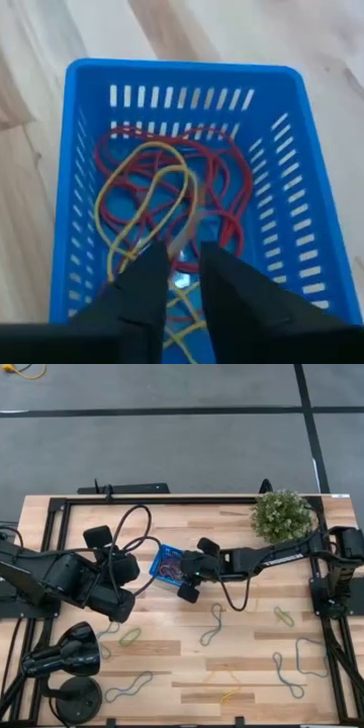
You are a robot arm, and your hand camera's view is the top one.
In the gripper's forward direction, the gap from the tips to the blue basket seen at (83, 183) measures 56 millimeters.
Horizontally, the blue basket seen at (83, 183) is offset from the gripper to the left.
